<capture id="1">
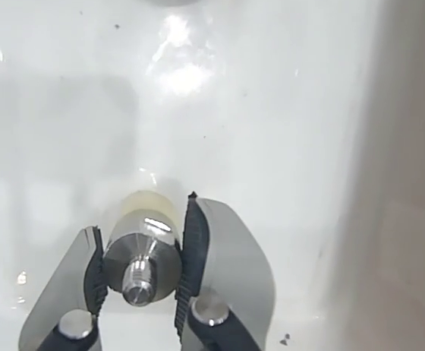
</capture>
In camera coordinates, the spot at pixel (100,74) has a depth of 14 cm.
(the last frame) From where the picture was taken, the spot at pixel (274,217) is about 16 cm away.
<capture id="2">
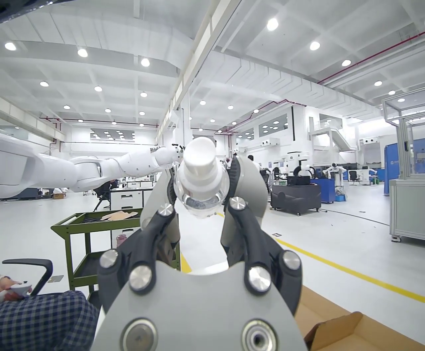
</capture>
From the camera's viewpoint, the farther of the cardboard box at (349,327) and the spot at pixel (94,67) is the spot at pixel (94,67).
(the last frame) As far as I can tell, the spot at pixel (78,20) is 232 cm from the camera.
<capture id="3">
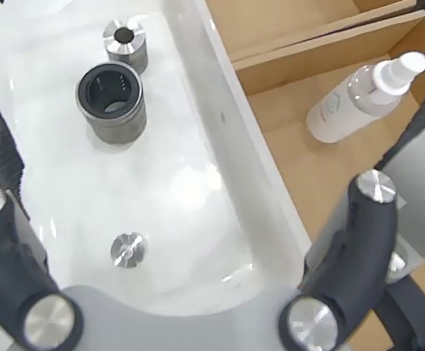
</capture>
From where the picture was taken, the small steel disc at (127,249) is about 27 cm away.
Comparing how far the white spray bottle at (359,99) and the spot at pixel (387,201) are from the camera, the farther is the white spray bottle at (359,99).
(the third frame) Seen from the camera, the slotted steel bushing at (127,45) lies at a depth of 29 cm.
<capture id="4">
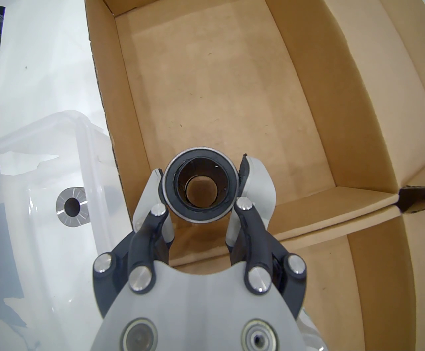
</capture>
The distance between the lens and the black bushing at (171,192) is 11 cm.
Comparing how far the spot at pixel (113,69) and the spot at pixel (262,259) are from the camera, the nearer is the spot at pixel (262,259).
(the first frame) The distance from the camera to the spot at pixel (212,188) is 16 cm.
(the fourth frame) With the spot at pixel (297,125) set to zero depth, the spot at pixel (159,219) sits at -9 cm.
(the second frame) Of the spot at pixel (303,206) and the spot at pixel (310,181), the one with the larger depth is the spot at pixel (310,181).
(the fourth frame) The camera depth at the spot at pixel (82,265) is 19 cm.
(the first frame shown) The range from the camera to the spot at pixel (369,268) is 15 cm.
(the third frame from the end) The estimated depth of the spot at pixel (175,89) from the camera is 471 cm.
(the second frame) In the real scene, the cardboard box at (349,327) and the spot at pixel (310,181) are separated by 385 cm, point to point.
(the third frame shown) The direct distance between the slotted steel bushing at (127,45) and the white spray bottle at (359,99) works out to 19 cm.
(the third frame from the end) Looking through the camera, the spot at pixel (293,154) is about 341 cm away.
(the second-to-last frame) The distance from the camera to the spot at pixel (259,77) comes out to 31 cm.
